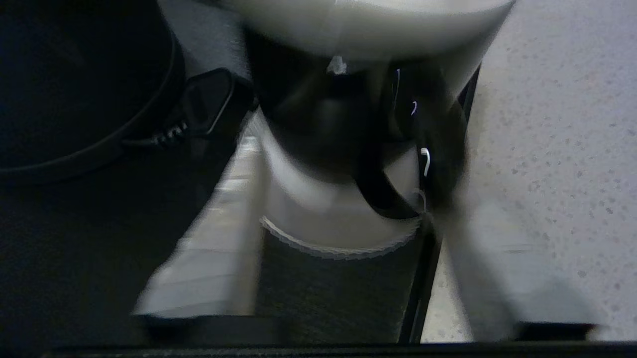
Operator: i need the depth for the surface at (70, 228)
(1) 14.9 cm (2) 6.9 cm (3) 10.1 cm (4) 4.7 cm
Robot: 1
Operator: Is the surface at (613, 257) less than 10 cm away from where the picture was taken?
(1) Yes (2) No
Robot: 2
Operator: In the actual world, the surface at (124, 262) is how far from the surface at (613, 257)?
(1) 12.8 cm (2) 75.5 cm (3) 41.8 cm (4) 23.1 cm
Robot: 4
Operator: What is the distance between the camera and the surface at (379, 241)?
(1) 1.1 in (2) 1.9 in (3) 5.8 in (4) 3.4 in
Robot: 3
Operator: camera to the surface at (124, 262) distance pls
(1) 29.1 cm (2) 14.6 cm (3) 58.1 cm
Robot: 2
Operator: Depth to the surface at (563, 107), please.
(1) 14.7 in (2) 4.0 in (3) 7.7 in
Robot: 3
